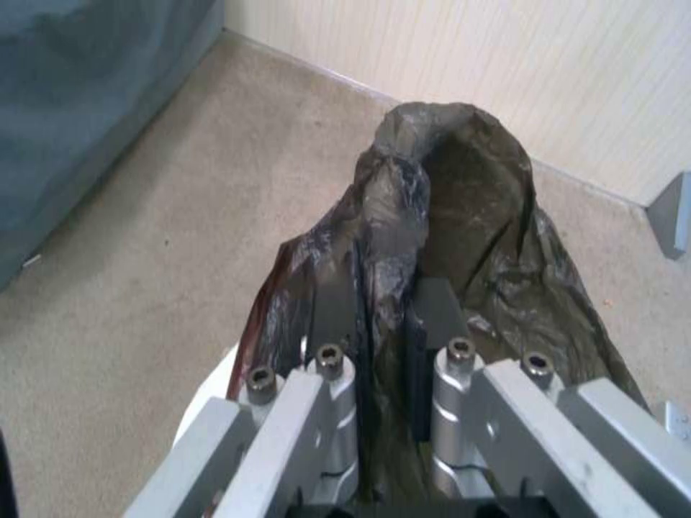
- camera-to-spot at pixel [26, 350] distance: 16.8 in
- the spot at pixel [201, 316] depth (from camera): 19.8 in
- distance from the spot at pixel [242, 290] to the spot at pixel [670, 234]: 40.3 in
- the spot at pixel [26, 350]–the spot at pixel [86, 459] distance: 5.4 in
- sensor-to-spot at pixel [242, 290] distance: 21.2 in
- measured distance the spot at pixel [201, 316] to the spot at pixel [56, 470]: 7.8 in
